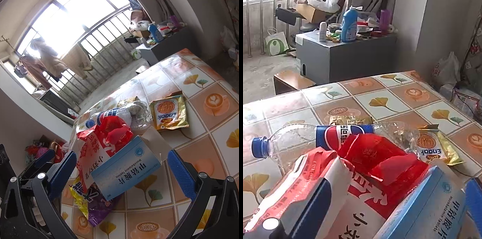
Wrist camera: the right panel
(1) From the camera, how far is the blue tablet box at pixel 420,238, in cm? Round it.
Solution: Close to 18cm.
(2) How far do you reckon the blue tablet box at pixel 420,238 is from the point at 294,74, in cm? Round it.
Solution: Straight line: 122cm.
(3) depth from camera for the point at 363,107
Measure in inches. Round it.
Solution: 18in from the camera.
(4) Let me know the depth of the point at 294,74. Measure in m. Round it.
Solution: Roughly 1.24m.
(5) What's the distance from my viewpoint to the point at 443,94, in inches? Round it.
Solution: Roughly 58in from the viewpoint.
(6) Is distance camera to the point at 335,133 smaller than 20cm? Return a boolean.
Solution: false
